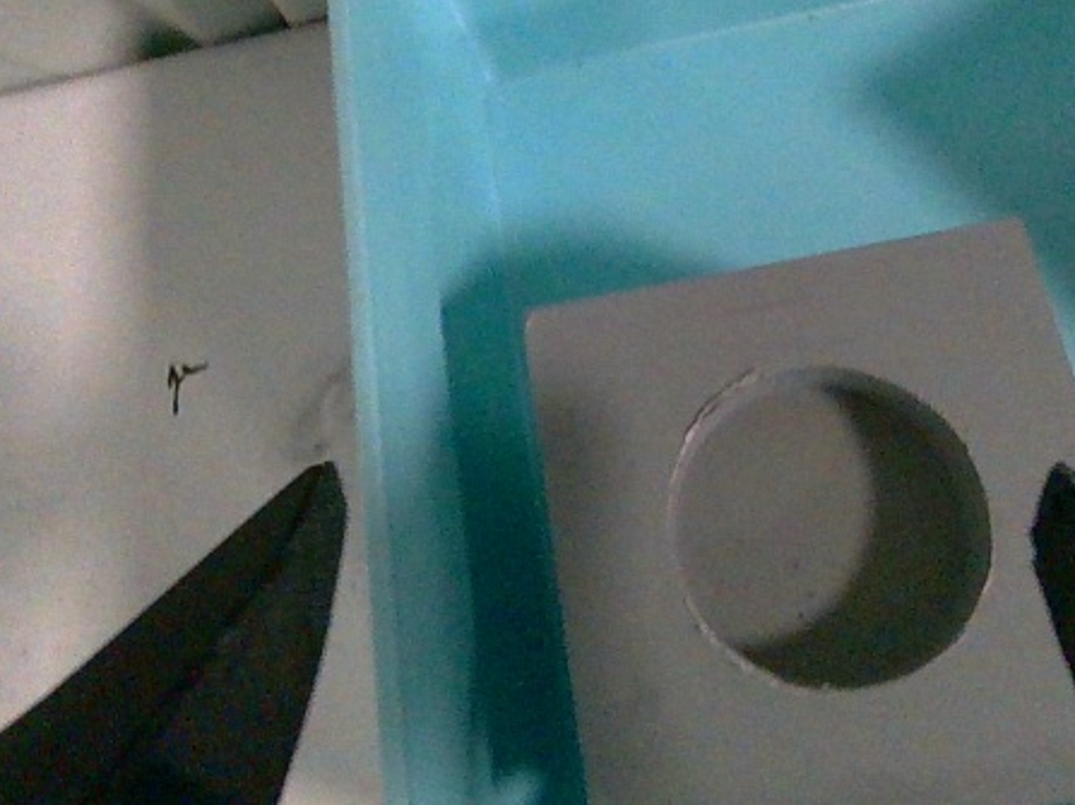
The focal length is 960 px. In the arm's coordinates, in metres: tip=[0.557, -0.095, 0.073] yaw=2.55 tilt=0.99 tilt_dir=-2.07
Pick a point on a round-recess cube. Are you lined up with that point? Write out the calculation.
Round-recess cube: pixel (826, 532)
Where the gripper would land if it went straight down: (678, 570)
Error right in the picture ≈ 0.024 m
Error up in the picture ≈ 0.007 m
Picture right, in the arm's axes = (cos(yaw), sin(yaw)) = (cos(2.55), sin(2.55)) = (-0.830, 0.558)
Picture up, in the arm's axes = (-sin(yaw), cos(yaw)) = (-0.558, -0.830)
Move = error right · picture right + error up · picture up = 0.024 · (-0.830, 0.558) + 0.007 · (-0.558, -0.830) = (-0.024, 0.008) m
New position = tip + move = (0.557, -0.095) + (-0.024, 0.008) = (0.533, -0.087) m
Length of the move = √((-0.024)² + 0.008²) = 0.025 m
Lined up (within 0.02 m)? 0.025 ≥ 0.02, so no
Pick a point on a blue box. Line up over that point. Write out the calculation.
Blue box: pixel (402, 234)
Where the gripper would land if it went straight down: (678, 570)
Error right in the picture ≈ -0.050 m
Error up in the picture ≈ 0.060 m
Picture right, in the arm's axes = (cos(yaw), sin(yaw)) = (cos(2.55), sin(2.55)) = (-0.830, 0.558)
Picture up, in the arm's axes = (-sin(yaw), cos(yaw)) = (-0.558, -0.830)
Move = error right · picture right + error up · picture up = -0.050 · (-0.830, 0.558) + 0.060 · (-0.558, -0.830) = (0.008, -0.078) m
New position = tip + move = (0.557, -0.095) + (0.008, -0.078) = (0.565, -0.173) m
Length of the move = √(0.008² + (-0.078)²) = 0.078 m
Lined up before moving (within 0.02 m)? 0.078 ≥ 0.02, so no
